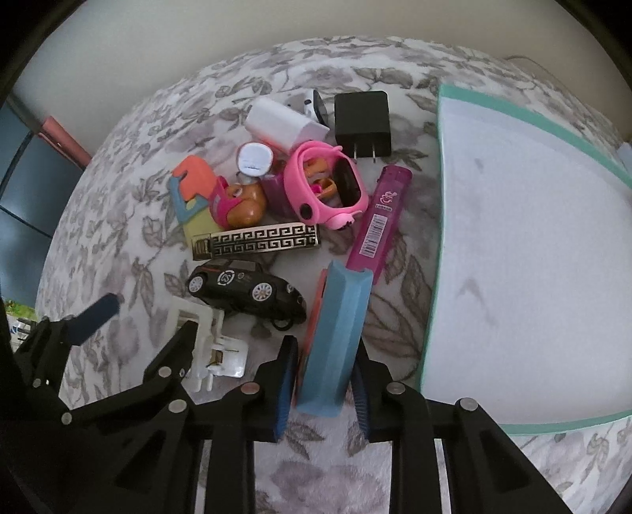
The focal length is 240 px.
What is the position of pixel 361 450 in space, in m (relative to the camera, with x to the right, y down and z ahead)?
(0.023, 0.095, 0.109)

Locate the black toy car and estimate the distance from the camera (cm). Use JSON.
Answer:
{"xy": [245, 289], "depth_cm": 11.5}

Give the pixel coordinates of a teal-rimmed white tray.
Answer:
(436, 309)

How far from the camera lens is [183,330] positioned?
0.12 metres

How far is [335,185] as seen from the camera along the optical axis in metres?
0.14

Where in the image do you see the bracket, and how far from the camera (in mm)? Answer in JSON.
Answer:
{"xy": [213, 348], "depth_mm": 117}

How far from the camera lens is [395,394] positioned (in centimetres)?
7.3

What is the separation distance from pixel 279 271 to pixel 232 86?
1.056 feet

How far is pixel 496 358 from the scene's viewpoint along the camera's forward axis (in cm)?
10.4

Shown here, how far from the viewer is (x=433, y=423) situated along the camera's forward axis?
0.06m

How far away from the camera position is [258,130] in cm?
13.0

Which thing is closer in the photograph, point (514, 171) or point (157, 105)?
point (514, 171)

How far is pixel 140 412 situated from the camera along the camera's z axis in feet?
0.22

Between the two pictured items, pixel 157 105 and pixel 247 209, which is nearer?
pixel 247 209

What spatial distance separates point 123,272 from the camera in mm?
192

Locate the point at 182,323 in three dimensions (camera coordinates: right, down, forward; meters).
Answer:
(-0.080, 0.026, 0.125)

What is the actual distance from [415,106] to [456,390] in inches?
8.96

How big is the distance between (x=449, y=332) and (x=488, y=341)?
25mm

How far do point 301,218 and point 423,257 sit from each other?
73mm

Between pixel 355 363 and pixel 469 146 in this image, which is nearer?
pixel 355 363
